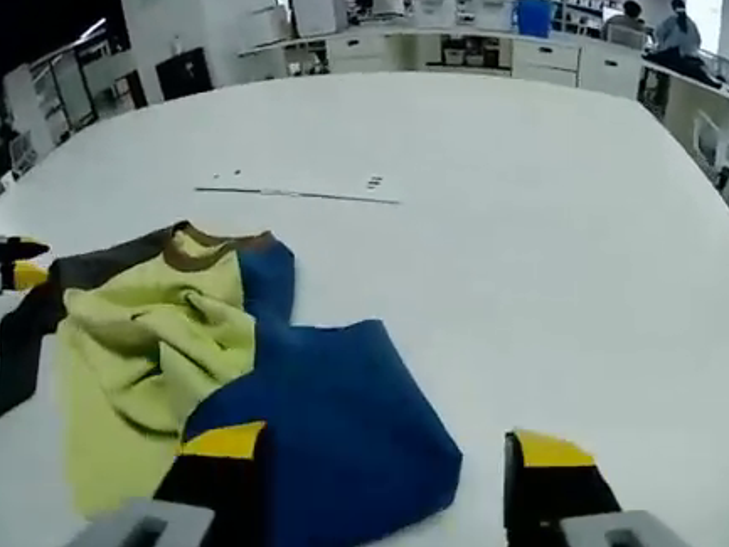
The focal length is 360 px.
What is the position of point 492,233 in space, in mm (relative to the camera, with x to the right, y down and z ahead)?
(115, -36, 302)

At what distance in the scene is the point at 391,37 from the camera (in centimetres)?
189.7

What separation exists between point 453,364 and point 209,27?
9.350 feet

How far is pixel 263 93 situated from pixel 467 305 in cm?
82.6

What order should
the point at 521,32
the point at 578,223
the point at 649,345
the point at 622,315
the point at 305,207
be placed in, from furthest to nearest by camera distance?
1. the point at 521,32
2. the point at 305,207
3. the point at 578,223
4. the point at 622,315
5. the point at 649,345

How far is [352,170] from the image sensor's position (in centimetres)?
41.4

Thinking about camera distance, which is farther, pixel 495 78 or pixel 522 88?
pixel 495 78

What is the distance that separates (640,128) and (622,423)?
610mm

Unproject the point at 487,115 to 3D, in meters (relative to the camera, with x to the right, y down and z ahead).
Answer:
(0.203, -0.265, 0.524)

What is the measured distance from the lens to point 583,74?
149.7cm

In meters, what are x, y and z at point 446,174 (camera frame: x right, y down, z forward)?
(0.094, -0.113, 0.385)

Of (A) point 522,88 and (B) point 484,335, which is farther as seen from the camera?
(A) point 522,88

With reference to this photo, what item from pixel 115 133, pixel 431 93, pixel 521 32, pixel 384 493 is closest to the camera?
pixel 384 493

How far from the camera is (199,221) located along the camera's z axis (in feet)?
1.24

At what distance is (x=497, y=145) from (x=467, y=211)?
0.17 metres

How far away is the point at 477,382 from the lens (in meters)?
0.20

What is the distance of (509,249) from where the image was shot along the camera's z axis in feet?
0.93

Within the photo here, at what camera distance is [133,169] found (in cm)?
57.1

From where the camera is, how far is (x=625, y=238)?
10.85 inches

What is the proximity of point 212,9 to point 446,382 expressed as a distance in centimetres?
293.2

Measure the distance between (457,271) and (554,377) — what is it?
4.47 inches

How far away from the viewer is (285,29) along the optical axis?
2.04 m

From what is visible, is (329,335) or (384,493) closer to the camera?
(384,493)
